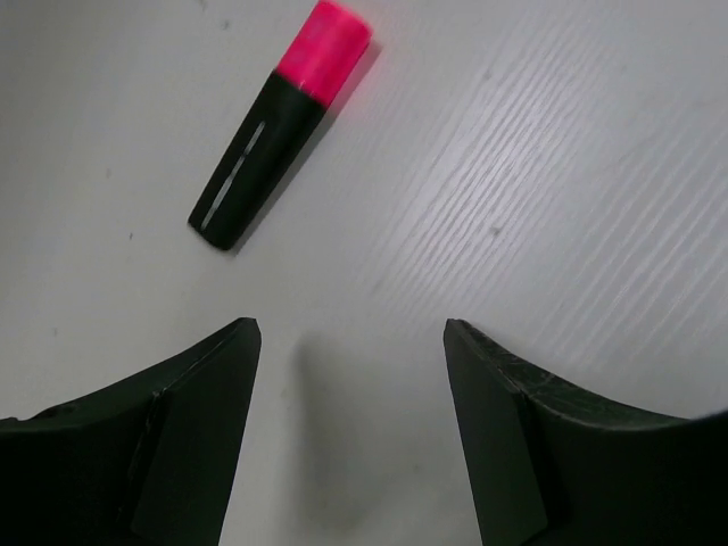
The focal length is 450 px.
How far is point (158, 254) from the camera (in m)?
0.206
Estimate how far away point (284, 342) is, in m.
0.179
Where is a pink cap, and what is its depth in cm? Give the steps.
Location: (332, 40)
Edge pixels: (298, 33), (352, 68)
Size in the image = sqrt((352 - 298)^2 + (68 - 33)^2) = 64 px
Actual size ≈ 2.5 cm
Distance from the camera = focal length * actual size / size in the image = 450 * 2.5 / 64 = 17.6 cm
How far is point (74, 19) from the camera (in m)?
0.238
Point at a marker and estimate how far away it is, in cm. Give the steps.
Location: (302, 88)
Edge pixels: (251, 109), (304, 142)
Size in the image = sqrt((304 - 251)^2 + (142 - 109)^2) = 62 px
Actual size ≈ 2.4 cm
Distance from the camera = focal length * actual size / size in the image = 450 * 2.4 / 62 = 17.4 cm
